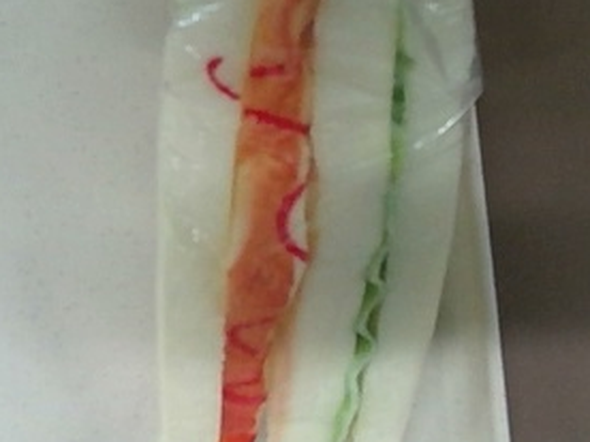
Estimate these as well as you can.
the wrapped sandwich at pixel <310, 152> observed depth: 4.9 inches.
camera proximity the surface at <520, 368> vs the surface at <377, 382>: The surface at <377, 382>.
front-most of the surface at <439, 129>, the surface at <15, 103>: The surface at <439, 129>.
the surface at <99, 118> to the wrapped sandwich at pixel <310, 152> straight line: 3.9 inches.
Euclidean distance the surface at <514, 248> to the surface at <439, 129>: 3.5 inches.
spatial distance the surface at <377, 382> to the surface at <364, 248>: 1.5 inches.
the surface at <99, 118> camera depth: 8.1 inches.
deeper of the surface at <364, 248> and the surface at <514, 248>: The surface at <514, 248>.
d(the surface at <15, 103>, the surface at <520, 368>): 5.5 inches.
